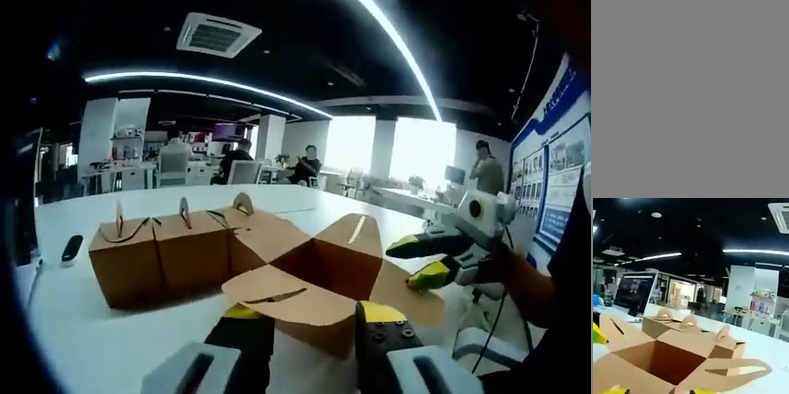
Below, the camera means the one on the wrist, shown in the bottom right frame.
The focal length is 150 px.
Measured point to point, the surface at 772,221 and the monitor at pixel 635,293 are 2.85 m apart.
The surface at 603,226 appears at a camera distance of 3.51 m.
Weighing the monitor at pixel 635,293 against the surface at 676,304 for camera distance, the nearer is the monitor at pixel 635,293.
From the lens, the surface at 637,200 is about 2.49 m away.
Ranking the surface at 612,228 and the surface at 772,221 by depth, the farther comes out as the surface at 612,228.
The surface at 784,294 sits 5.11 m from the camera.
The camera sees the surface at 727,271 at a depth of 5.56 m.
As the crow flies, the surface at 637,200 to the surface at 612,228 is 1.71 m.
